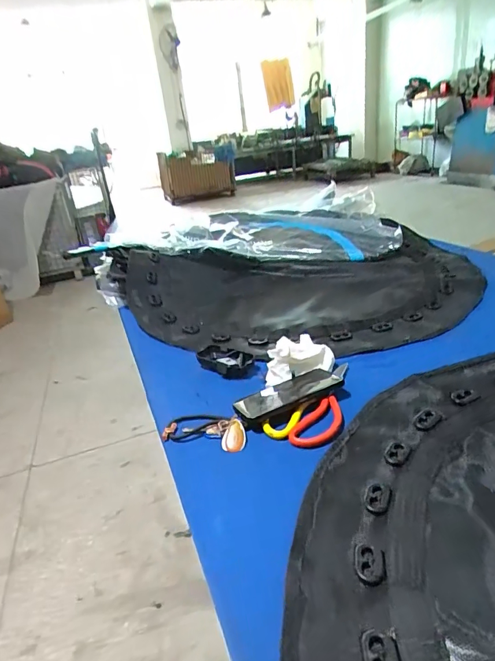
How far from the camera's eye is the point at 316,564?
397mm

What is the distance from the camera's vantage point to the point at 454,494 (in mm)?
458

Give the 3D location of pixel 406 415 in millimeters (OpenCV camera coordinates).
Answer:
(220, 118, 584)

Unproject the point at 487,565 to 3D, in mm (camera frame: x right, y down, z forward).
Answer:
(218, 213, 383)

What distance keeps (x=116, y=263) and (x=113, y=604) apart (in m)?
0.912

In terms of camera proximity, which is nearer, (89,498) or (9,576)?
(9,576)

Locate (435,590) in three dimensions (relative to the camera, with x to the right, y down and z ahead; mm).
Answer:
(164, 227, 369)

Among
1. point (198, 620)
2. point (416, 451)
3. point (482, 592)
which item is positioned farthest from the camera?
point (198, 620)

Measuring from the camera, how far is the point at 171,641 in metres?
1.018

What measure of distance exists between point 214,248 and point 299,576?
932 millimetres

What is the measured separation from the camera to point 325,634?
34.3 cm

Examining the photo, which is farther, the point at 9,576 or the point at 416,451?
the point at 9,576

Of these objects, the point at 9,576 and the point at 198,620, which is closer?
the point at 198,620

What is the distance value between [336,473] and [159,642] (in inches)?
33.34

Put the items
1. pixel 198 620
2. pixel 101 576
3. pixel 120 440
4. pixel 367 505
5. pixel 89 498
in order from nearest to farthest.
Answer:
1. pixel 367 505
2. pixel 198 620
3. pixel 101 576
4. pixel 89 498
5. pixel 120 440

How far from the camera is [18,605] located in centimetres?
117.3

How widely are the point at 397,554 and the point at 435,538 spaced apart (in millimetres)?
43

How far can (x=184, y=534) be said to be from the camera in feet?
4.217

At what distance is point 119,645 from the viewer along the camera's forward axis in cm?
104.1

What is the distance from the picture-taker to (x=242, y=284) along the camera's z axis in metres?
1.116

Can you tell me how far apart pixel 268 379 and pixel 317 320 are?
24.3 centimetres

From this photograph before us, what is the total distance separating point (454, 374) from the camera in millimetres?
672

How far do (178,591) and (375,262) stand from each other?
1.042 m
